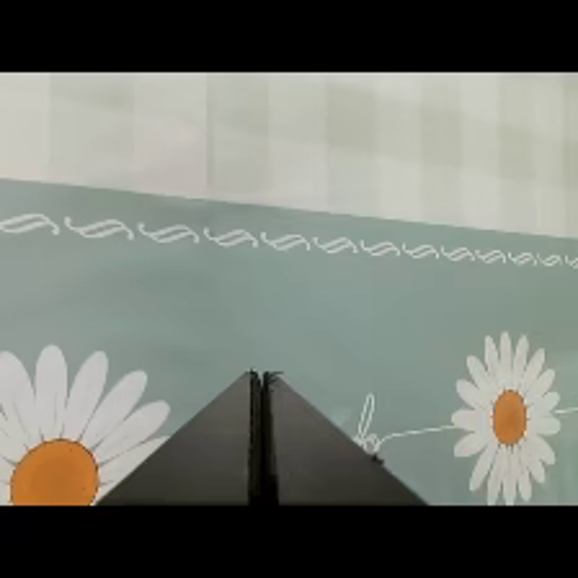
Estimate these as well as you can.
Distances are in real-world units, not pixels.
Query: Pixel x=576, y=109 and pixel x=24, y=292: distance? Round it. Tell me briefly.
Result: roughly 18 inches
Query: Which of pixel x=463, y=390 and pixel x=550, y=130 is the camera farther from? Tell me briefly.
Result: It's pixel x=550, y=130.
Query: Compute the depth of pixel x=460, y=439 in camera coordinates. Round it. Tell me briefly.
Result: It's 16 inches away.
Query: i need the depth for pixel x=352, y=241
Round it. Tell me briefly.
Result: Its depth is about 15 inches.
Query: What's the camera's distance to pixel x=34, y=403? Round it. Tell me briefly.
Result: 11 inches.
